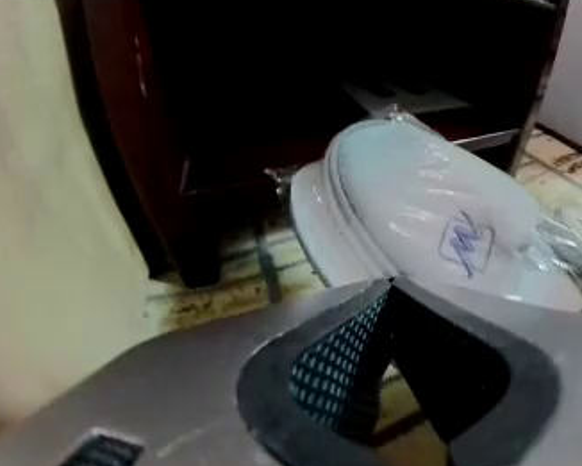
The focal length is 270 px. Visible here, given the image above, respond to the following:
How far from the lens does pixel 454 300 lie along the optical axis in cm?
8.5

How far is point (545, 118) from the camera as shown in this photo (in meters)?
0.450

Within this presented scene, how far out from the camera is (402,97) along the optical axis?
1.210ft

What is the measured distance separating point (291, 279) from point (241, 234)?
0.096 metres

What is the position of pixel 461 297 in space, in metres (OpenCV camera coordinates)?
(0.057, 0.027, 0.087)

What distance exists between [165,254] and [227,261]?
0.242 ft

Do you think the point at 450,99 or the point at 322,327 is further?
the point at 450,99

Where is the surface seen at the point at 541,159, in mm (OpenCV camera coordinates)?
(517, -119, 394)

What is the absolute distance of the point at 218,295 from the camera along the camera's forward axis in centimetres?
31.9

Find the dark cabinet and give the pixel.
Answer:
(341, 11)

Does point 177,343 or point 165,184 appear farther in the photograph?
point 165,184

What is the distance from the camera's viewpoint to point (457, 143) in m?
0.270

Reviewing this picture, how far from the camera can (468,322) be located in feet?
0.235

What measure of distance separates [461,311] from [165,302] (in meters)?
0.307

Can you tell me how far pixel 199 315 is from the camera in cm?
30.4

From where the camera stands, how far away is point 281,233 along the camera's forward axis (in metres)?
0.368

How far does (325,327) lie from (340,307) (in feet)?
0.043
